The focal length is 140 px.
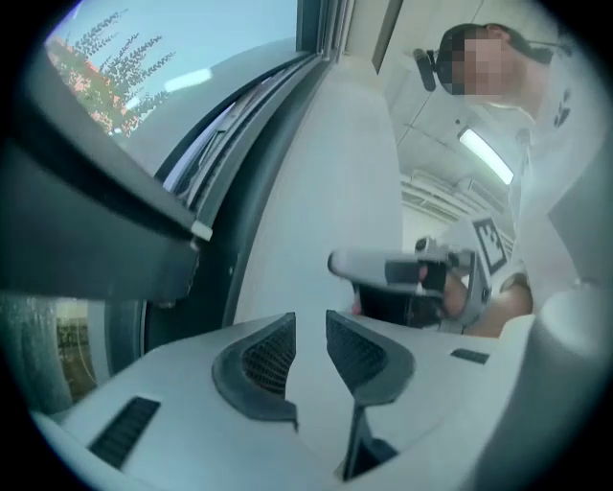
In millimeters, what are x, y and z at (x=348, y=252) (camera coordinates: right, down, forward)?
(34, 7, 122)

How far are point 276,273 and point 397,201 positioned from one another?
23.6 centimetres

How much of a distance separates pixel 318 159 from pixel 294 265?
192 millimetres

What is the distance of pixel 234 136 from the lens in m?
0.154

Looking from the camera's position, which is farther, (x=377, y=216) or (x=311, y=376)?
(x=377, y=216)

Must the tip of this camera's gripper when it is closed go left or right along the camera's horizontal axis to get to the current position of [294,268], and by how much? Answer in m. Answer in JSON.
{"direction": "left", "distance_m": 0.027}

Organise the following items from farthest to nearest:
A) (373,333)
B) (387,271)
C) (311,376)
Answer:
(311,376) → (387,271) → (373,333)

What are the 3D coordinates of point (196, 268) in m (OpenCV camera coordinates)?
(-0.137, 0.030, 0.151)

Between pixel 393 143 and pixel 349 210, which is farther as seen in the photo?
pixel 393 143

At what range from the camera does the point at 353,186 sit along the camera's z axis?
0.230m

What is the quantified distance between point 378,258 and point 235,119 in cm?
27.1

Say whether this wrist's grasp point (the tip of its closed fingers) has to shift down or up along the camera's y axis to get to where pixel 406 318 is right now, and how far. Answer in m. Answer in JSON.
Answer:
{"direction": "down", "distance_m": 0.031}

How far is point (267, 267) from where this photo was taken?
19.0cm

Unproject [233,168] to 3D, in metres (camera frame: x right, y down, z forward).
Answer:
(-0.096, -0.097, 0.160)

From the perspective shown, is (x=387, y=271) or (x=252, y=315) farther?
(x=252, y=315)

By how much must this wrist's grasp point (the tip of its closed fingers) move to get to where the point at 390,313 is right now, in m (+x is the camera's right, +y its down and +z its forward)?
(0.081, 0.022, 0.027)

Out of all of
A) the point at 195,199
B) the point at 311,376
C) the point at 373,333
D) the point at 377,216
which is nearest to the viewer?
the point at 373,333

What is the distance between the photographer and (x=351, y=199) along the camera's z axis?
0.223 metres

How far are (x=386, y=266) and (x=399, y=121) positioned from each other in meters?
2.034

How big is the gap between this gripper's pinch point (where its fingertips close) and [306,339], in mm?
97

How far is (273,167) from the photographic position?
205 mm

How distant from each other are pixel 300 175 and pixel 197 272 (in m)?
0.210

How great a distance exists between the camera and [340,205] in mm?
219

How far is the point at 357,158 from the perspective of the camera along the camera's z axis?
247 millimetres

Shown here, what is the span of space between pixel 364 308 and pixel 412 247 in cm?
226.3

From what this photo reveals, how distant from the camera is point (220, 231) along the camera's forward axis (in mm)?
165

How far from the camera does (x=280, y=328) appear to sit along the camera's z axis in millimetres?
86
